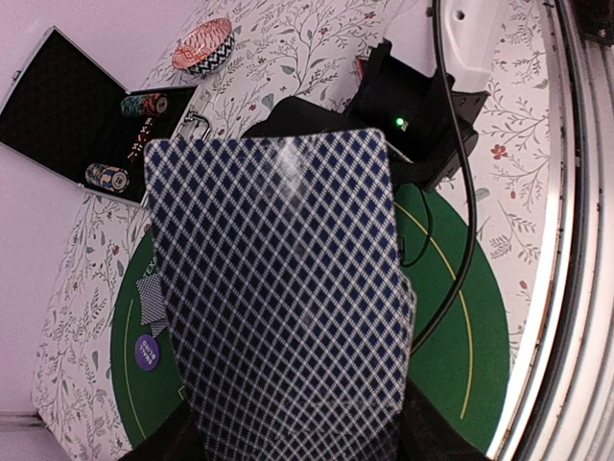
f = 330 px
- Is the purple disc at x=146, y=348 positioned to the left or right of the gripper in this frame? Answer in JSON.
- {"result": "left"}
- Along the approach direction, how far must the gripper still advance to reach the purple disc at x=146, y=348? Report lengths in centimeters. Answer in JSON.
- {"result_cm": 19.9}
